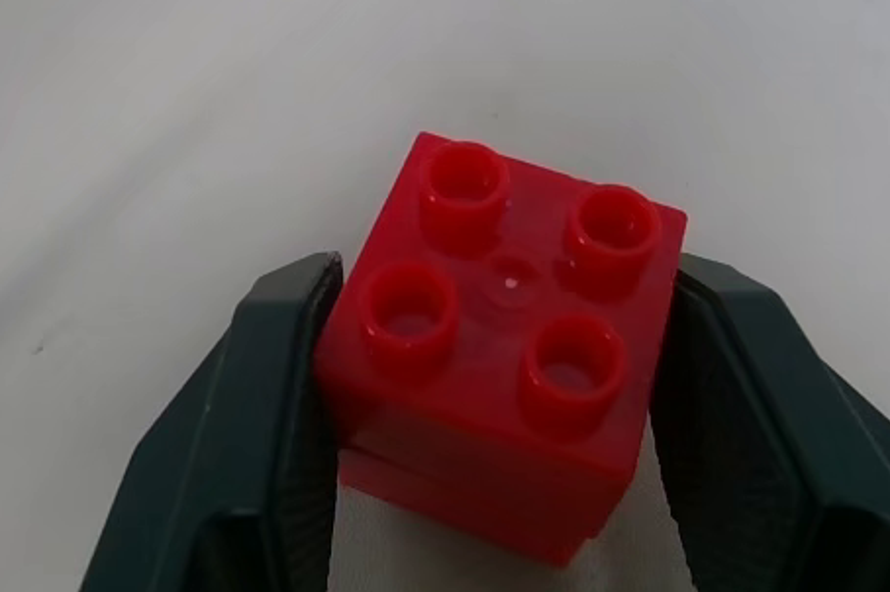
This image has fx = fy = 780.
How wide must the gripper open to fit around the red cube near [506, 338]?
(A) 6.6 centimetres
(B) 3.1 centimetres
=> B
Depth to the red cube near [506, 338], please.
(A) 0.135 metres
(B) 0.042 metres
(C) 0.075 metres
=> C
